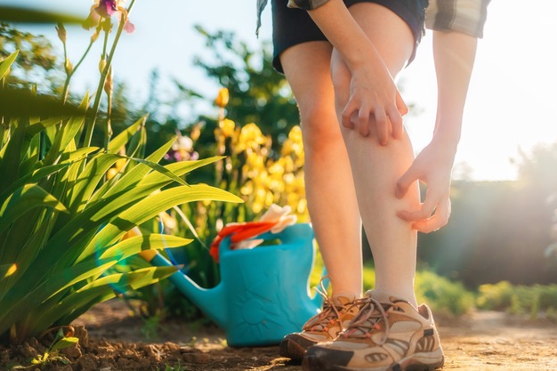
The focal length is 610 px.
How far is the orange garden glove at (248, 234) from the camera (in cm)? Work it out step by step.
Opposite edges: (209, 252), (295, 215)
Actual size ~ 32.2 cm
Apparent size = sqrt((295 - 209)**2 + (252 - 215)**2) = 94 px
Depth = focal length * actual size / apparent size = 610 * 32.2 / 94 = 209.0 cm
